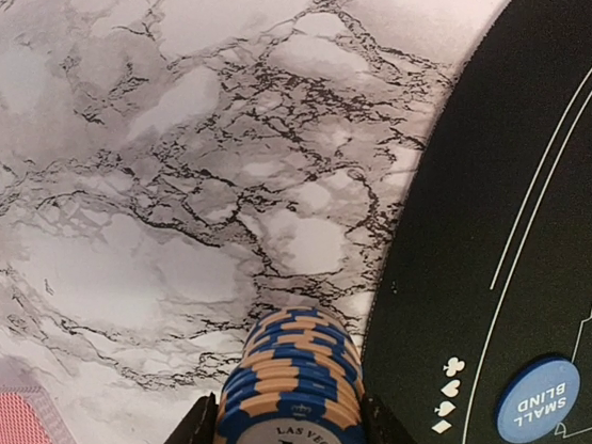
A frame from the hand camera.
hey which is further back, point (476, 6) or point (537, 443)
point (537, 443)

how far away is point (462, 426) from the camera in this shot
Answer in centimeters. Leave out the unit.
13.5

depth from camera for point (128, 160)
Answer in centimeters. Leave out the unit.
12.8

